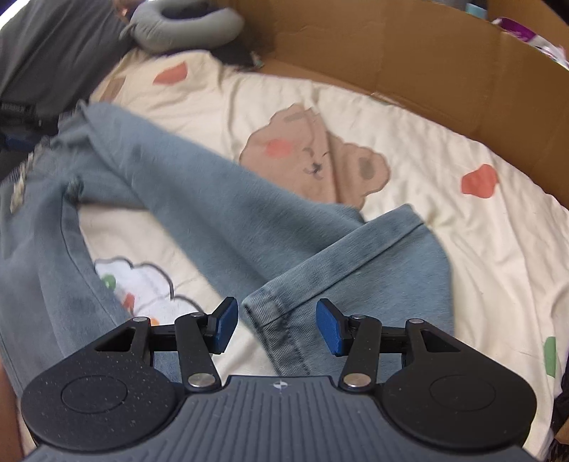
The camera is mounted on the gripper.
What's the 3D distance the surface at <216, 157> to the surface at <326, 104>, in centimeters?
24.7 centimeters.

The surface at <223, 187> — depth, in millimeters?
210 millimeters.

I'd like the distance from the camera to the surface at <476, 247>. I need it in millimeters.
221 millimeters.

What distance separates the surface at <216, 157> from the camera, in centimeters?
22.3 centimeters.

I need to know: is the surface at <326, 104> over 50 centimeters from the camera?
Nope.

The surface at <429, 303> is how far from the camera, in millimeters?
174 millimeters.

